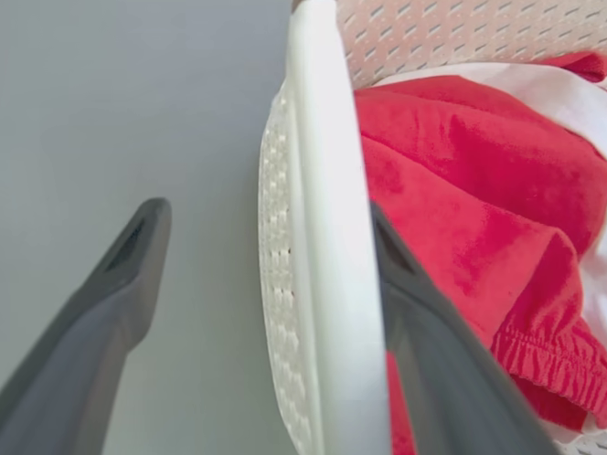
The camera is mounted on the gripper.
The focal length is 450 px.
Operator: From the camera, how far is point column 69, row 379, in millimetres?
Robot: Approx. 62mm.
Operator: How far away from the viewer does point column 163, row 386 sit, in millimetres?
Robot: Approx. 195mm.
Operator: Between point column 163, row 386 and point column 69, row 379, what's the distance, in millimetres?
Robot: Approx. 145mm.
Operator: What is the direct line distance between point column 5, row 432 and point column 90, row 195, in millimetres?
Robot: Approx. 161mm.
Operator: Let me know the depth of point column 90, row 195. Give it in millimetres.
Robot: Approx. 196mm.
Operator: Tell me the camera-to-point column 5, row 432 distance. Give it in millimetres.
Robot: Approx. 53mm.
